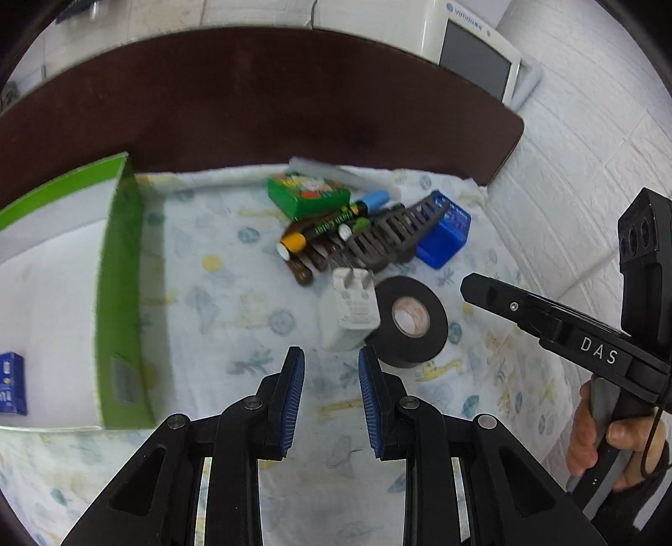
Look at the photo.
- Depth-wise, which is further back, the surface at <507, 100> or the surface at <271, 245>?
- the surface at <507, 100>
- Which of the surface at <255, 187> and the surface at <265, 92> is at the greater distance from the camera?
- the surface at <255, 187>
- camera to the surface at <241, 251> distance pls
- about 198 millimeters
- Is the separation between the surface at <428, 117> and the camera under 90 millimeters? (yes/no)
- no
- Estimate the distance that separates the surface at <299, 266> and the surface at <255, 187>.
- about 105 millimeters
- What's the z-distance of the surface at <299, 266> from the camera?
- about 193 millimeters
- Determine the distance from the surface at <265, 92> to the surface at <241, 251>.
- about 134 millimeters
